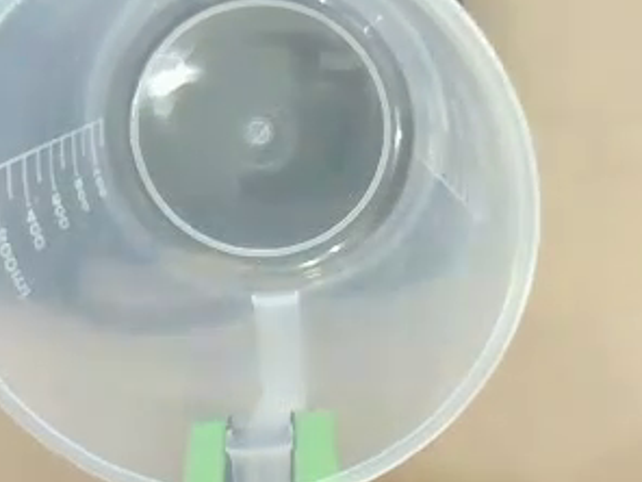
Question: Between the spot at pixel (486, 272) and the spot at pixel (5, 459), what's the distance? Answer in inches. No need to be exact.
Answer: Close to 15 inches.

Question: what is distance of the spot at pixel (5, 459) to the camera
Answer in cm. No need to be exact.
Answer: The spot at pixel (5, 459) sits about 42 centimetres away.

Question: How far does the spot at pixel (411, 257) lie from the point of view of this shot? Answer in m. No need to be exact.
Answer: The camera is 0.17 metres from the spot at pixel (411, 257).

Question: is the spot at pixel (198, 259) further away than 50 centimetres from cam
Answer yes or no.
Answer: No

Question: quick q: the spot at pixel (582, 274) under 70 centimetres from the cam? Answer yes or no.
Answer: Yes

